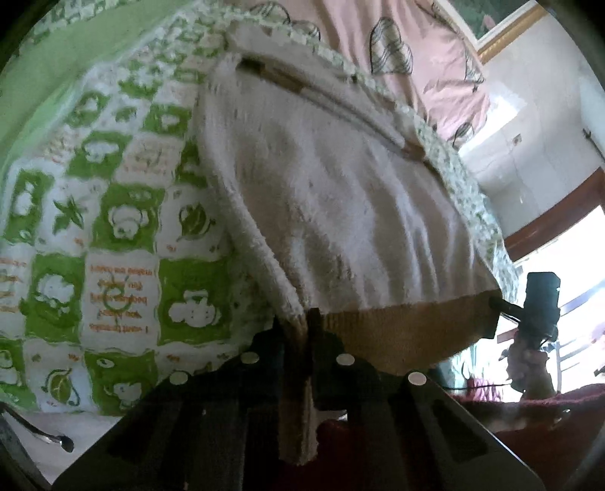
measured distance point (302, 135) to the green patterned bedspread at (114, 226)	200 millimetres
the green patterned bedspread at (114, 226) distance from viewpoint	101 millimetres
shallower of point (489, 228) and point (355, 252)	point (355, 252)
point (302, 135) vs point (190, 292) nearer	point (190, 292)
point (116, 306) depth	88 millimetres
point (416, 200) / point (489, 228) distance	506 millimetres
